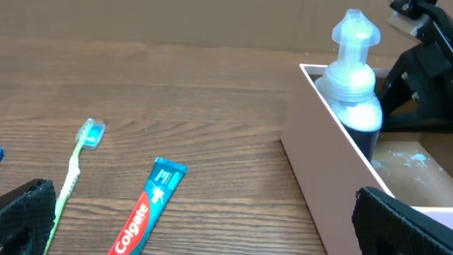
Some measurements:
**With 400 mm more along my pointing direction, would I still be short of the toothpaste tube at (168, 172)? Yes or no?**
no

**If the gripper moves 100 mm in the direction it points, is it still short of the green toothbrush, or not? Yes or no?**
yes

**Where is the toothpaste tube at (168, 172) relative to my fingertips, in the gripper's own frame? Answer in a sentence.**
Move the gripper 34 mm to the left, 142 mm down and 174 mm forward.

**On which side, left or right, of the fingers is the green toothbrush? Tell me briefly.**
Easy: left.

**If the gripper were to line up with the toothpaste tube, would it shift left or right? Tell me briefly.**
Left.

